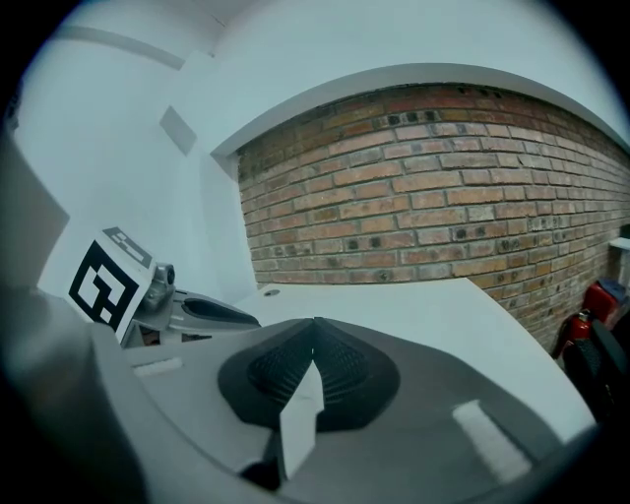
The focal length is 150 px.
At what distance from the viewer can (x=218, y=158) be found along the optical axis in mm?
570

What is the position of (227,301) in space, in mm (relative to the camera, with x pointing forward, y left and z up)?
(591, 390, -232)

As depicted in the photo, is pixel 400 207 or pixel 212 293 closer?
pixel 400 207

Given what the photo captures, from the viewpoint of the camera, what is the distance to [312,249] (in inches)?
22.58

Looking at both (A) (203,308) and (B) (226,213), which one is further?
(B) (226,213)

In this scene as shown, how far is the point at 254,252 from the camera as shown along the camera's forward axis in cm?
70.0

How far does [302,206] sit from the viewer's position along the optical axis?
559mm

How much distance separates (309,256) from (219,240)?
0.404 meters

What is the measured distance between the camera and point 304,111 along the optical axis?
18.80 inches

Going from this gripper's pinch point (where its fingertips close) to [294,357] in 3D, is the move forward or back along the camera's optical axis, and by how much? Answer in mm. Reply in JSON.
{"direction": "back", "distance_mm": 24}

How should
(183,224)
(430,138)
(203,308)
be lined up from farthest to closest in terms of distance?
(183,224), (430,138), (203,308)

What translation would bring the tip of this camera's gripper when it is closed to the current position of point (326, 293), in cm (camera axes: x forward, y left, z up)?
(39.7, -4.6, -10.0)

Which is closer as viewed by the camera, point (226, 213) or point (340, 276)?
point (340, 276)

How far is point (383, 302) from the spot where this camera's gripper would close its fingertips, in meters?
0.348

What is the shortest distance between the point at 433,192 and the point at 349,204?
278 mm

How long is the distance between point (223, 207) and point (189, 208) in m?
0.164

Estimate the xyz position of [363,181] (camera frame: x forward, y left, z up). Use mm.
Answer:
(459, -163, 229)

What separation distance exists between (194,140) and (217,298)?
73.6cm

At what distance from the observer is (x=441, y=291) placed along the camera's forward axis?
343mm

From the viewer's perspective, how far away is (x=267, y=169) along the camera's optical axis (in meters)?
0.595

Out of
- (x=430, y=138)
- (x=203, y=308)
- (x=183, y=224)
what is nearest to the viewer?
(x=203, y=308)

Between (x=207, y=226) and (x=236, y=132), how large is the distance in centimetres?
40.2

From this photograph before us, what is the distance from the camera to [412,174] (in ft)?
1.291

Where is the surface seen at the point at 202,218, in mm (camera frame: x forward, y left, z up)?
(528, 470, 133)

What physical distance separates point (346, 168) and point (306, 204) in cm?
19.5

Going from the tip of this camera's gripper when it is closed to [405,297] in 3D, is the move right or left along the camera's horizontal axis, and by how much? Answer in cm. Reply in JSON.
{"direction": "right", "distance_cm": 26.2}

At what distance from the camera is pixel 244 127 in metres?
0.441
